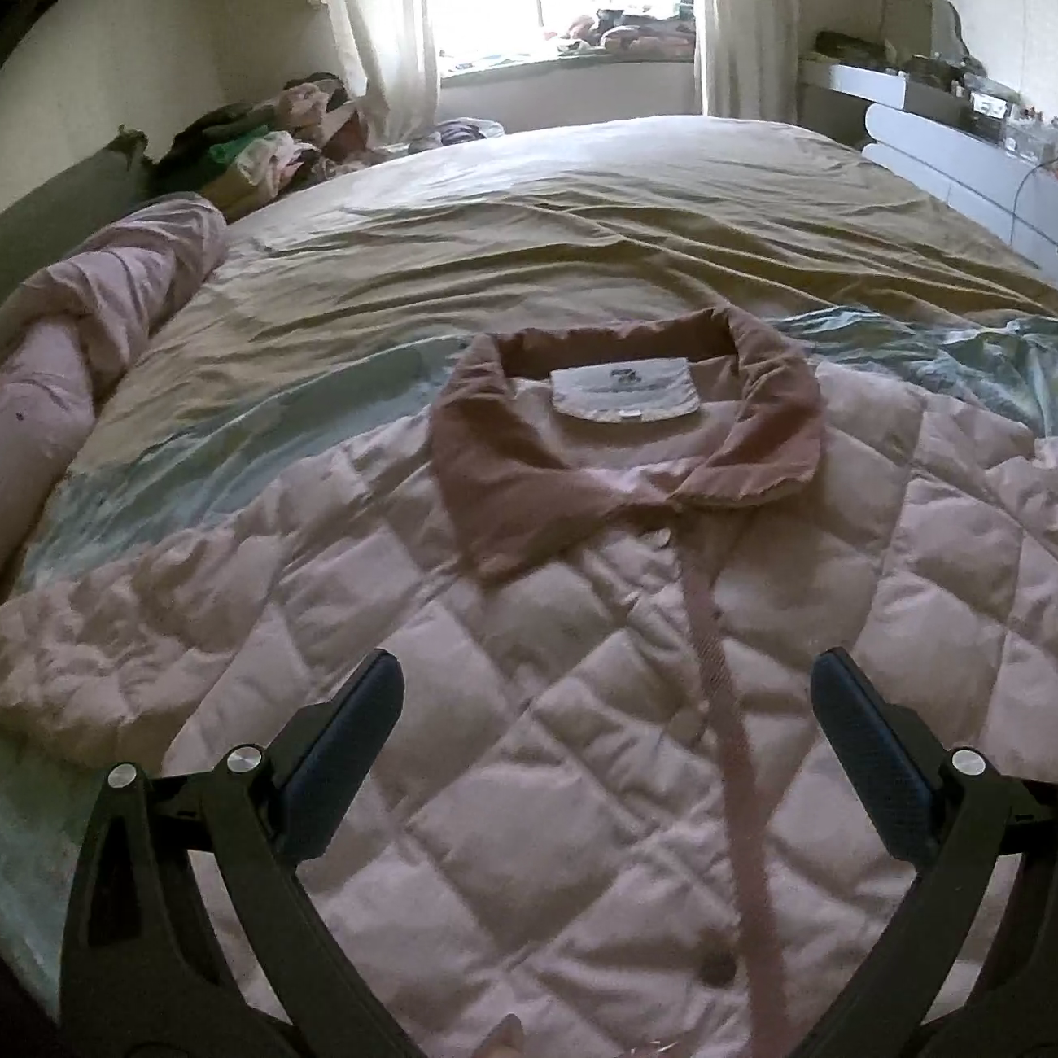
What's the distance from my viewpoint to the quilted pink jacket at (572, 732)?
18.3 centimetres.

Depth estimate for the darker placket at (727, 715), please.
18.2 centimetres.

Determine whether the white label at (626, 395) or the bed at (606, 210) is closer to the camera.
The white label.

